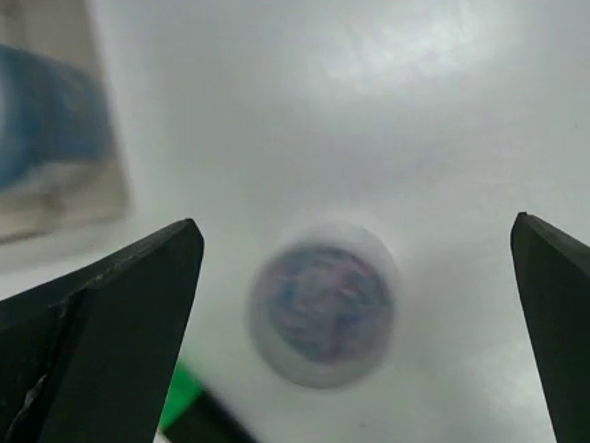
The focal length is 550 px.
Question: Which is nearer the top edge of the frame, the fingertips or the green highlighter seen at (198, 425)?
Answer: The fingertips

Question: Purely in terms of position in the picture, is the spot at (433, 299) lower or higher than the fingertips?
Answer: Lower

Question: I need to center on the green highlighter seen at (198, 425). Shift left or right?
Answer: Left

